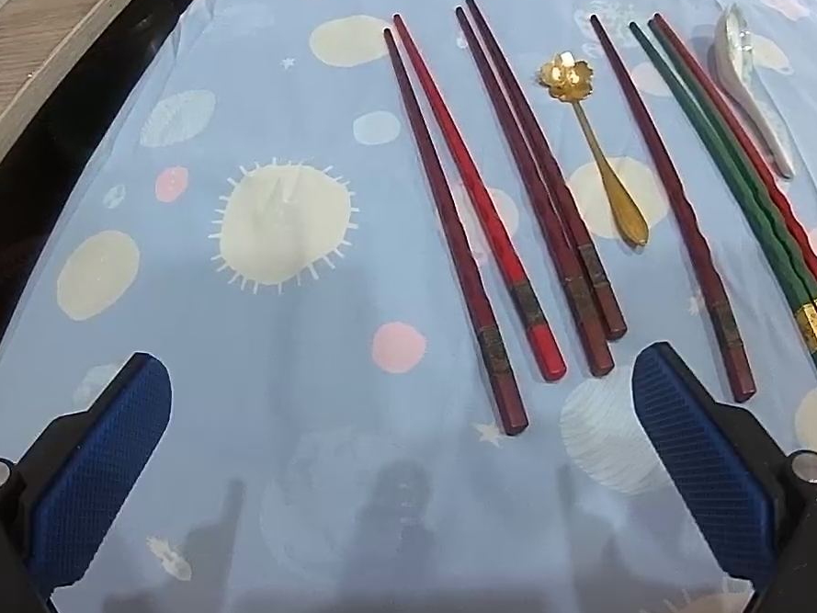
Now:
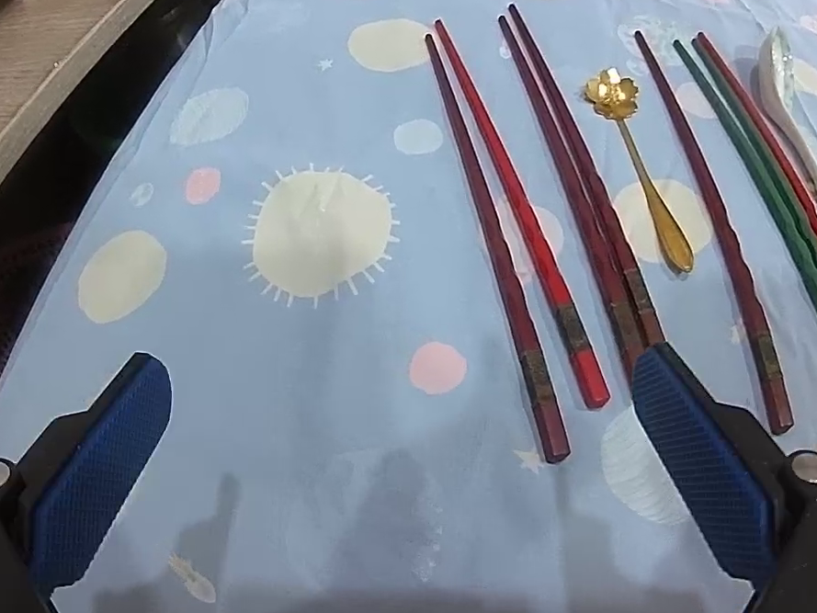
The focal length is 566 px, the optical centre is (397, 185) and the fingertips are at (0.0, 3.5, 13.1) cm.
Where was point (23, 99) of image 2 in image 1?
[0, 110]
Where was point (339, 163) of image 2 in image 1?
[301, 156]
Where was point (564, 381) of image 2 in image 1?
[521, 356]
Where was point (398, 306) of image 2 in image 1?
[359, 289]
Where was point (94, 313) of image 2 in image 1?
[73, 311]
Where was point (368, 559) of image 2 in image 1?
[340, 537]
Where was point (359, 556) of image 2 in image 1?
[332, 534]
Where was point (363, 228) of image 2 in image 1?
[324, 217]
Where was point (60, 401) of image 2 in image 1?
[42, 397]
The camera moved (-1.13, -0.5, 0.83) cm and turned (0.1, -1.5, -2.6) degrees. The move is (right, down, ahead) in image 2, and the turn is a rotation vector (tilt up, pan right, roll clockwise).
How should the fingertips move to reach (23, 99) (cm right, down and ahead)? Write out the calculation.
Same point in image 1: (0, 110)
Lens distortion: too large to triangulate
Estimated depth ~ 25.2 cm
Right of the camera ~ -19.9 cm
Down from the camera ~ -4.6 cm
Offset = (right, down, depth) - fingertips = (-19.9, -4.6, 25.2) - (0.0, 3.5, 13.1) = (-19.9, -8.1, 12.1) cm
Is that point where the fingertips would close? no
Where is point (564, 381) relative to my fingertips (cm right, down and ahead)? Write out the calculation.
Same point in image 1: (521, 356)
Lens distortion: too large to triangulate
Estimated depth ~ 18.0 cm
Right of the camera ~ 5.8 cm
Down from the camera ~ 6.7 cm
Offset = (right, down, depth) - fingertips = (5.8, 6.7, 18.0) - (0.0, 3.5, 13.1) = (5.8, 3.2, 4.9) cm
Is that point where the fingertips would close? no
